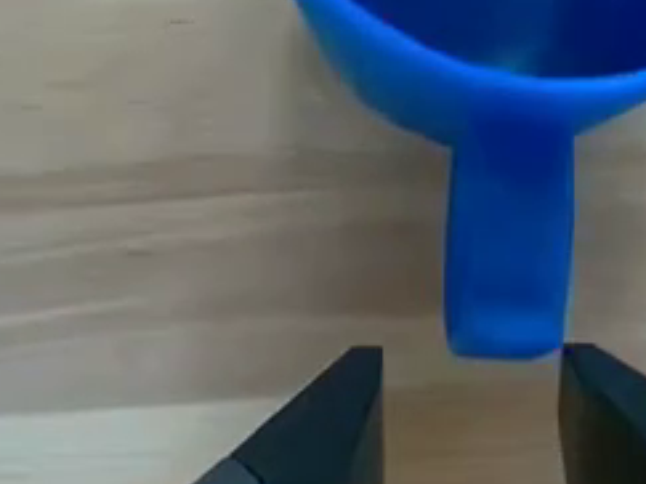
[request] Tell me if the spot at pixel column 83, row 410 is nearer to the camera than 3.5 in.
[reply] no
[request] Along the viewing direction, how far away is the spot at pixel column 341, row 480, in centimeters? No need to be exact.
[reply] 7 cm
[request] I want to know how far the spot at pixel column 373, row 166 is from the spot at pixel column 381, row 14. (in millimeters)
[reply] 33 mm
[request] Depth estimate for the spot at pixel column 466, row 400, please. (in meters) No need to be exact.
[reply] 0.19 m
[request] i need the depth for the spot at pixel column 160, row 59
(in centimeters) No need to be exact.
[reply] 20 cm
